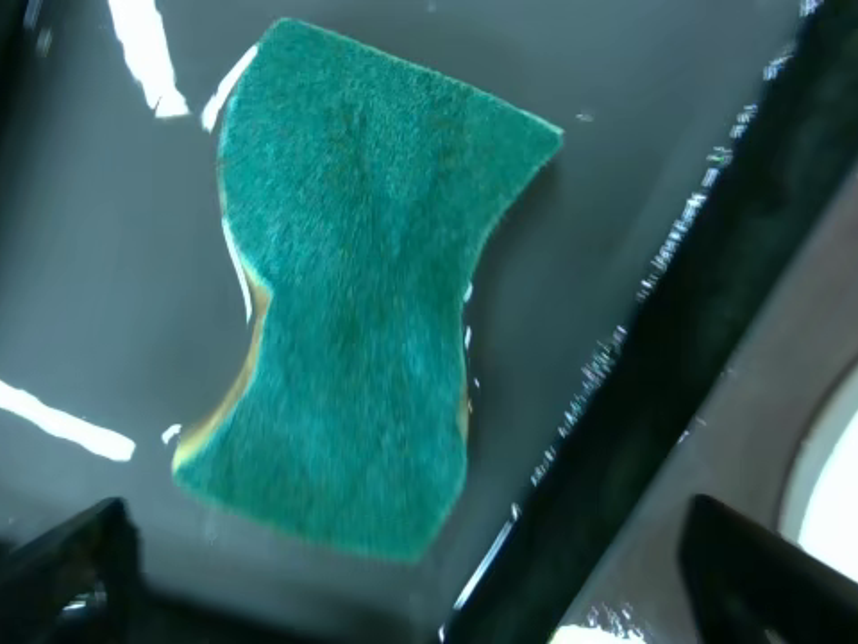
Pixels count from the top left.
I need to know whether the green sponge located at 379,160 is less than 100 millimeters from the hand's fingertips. Yes.
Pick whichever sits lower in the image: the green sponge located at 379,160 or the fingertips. The fingertips.
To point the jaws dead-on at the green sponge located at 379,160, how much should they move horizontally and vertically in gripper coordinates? Left by 6 millimeters and up by 49 millimeters.
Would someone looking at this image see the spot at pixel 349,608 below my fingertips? Yes.
